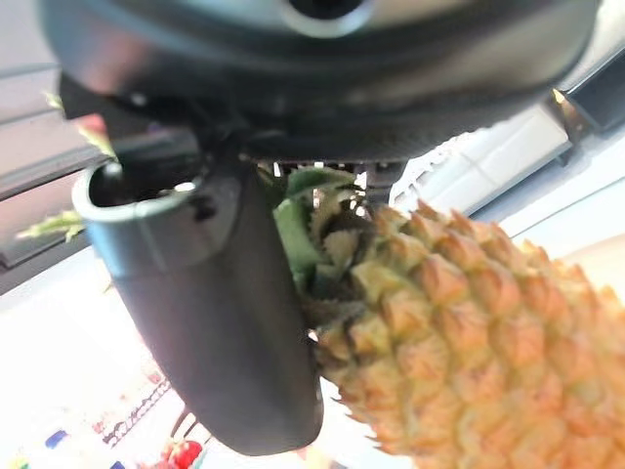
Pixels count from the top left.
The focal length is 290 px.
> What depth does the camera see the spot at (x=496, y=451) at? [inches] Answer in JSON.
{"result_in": 3.4}
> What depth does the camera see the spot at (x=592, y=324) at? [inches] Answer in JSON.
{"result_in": 3.7}
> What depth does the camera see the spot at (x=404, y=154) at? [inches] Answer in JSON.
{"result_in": 2.7}
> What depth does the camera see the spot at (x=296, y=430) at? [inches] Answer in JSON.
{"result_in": 3.5}
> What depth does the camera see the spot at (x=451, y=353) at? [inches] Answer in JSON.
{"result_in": 3.2}
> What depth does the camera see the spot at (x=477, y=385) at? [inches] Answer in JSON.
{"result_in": 3.2}
